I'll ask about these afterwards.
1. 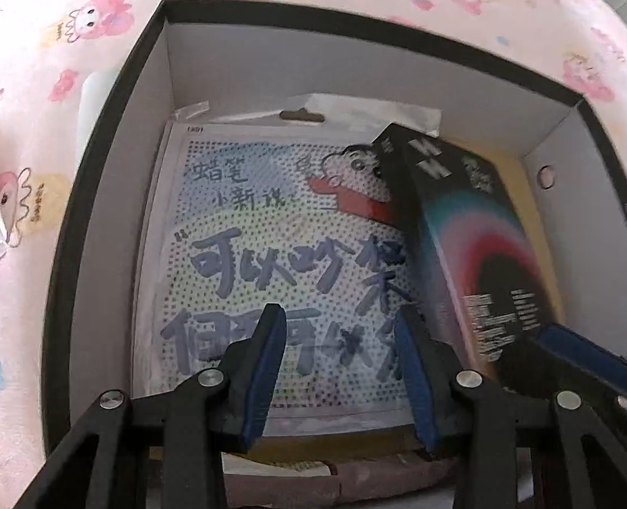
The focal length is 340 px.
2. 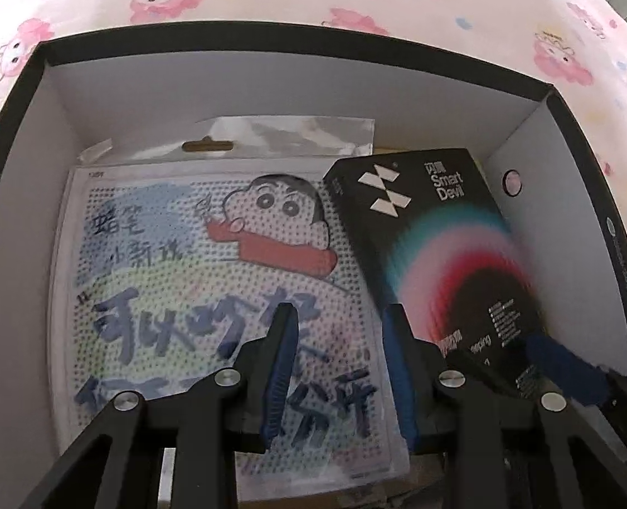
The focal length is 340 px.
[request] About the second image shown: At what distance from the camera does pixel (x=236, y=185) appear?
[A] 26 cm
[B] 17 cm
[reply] B
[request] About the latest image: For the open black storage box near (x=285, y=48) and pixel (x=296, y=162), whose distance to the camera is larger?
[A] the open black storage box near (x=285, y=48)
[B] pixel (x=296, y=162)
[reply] B
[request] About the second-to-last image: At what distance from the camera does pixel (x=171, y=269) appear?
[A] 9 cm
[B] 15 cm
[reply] B
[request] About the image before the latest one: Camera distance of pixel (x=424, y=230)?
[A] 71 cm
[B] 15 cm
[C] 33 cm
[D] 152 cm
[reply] B
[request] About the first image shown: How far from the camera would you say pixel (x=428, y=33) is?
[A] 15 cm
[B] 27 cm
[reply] A
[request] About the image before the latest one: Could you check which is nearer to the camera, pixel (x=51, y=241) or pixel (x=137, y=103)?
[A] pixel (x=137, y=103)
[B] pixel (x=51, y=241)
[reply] A
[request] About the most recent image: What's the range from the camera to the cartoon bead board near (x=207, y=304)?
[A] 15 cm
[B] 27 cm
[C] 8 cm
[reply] A
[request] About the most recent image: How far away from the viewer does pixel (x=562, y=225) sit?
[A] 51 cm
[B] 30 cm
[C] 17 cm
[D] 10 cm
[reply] C
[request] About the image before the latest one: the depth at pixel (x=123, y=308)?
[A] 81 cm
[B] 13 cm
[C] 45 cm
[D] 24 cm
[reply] B
